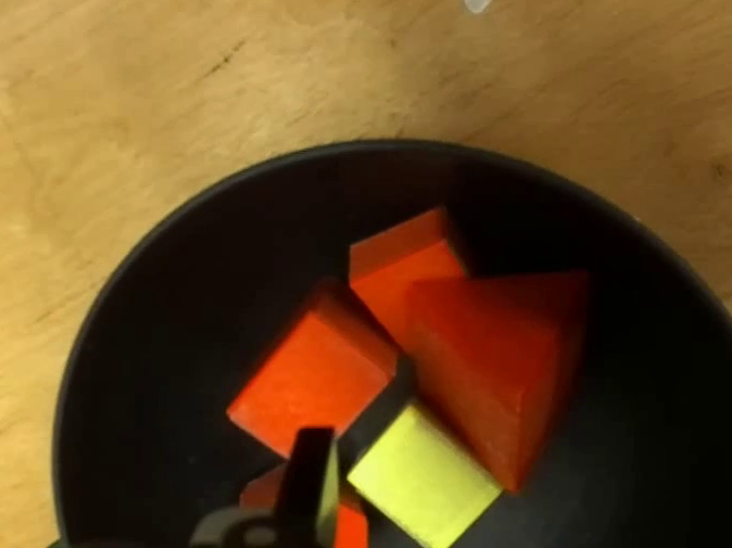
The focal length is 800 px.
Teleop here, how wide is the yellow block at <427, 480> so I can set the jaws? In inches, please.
1.4 inches.
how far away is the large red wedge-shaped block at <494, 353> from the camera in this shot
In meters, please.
0.191 meters.
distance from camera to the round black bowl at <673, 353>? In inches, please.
7.6 inches.
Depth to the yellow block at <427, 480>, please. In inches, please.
8.4 inches.
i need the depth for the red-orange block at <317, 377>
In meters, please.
0.205 meters.
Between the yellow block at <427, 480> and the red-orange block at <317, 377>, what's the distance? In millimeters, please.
40 millimeters.
